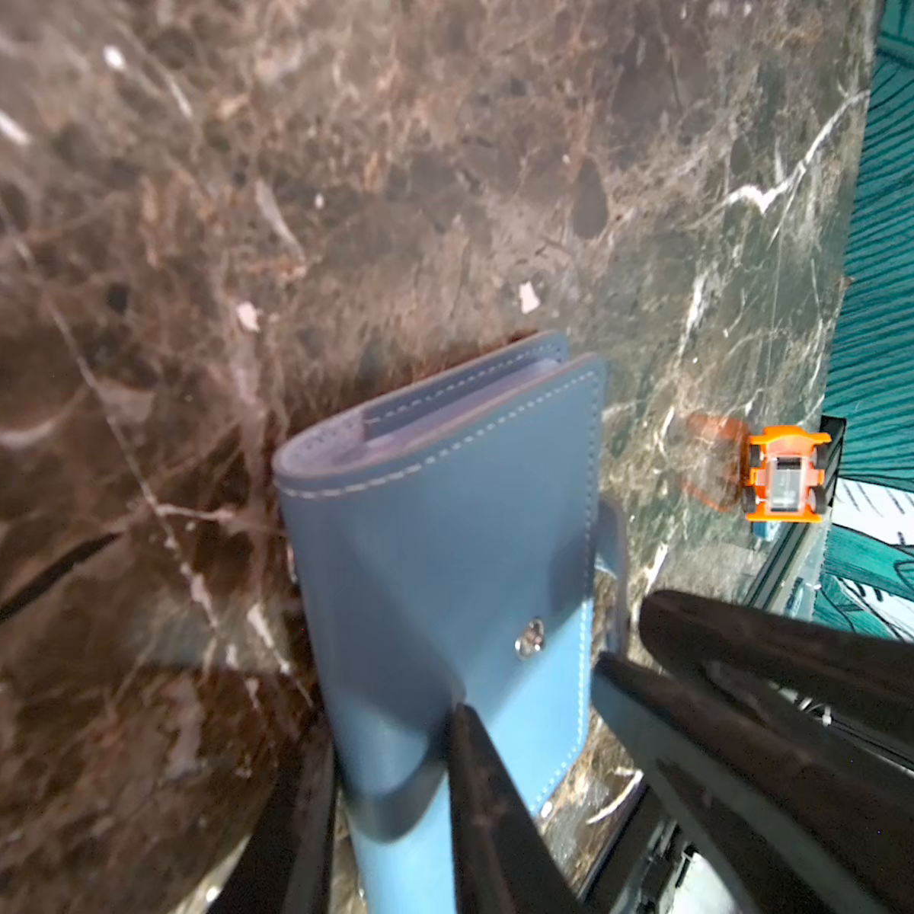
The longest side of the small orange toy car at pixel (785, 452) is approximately 1.8 inches.
